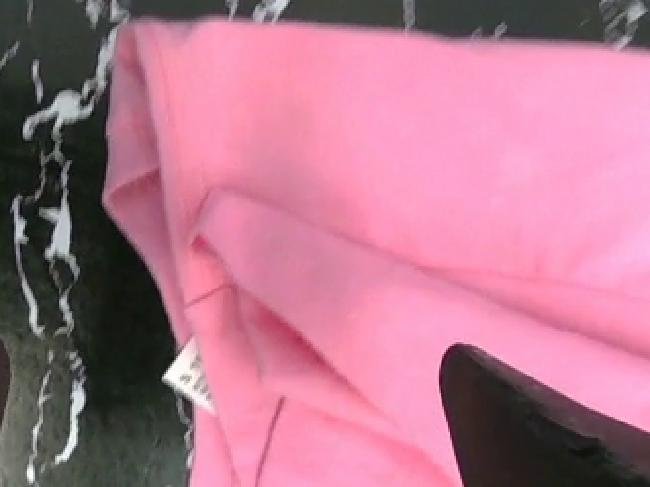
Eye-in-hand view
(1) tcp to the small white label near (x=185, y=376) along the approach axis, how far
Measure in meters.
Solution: 0.047 m
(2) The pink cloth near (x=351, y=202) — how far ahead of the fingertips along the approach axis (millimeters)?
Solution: 88 mm
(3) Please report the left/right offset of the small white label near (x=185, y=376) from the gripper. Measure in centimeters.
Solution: 1.4 cm to the left
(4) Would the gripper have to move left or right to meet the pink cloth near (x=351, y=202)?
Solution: Right
